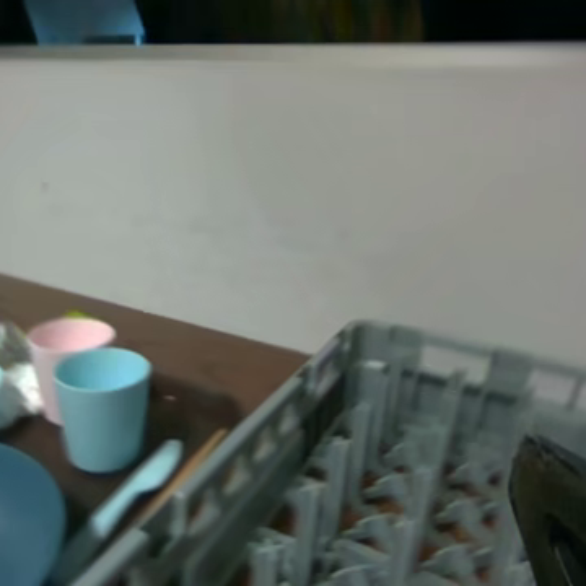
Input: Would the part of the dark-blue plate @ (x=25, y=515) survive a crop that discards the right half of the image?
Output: Yes.
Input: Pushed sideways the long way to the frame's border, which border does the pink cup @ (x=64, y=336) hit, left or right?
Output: Right.
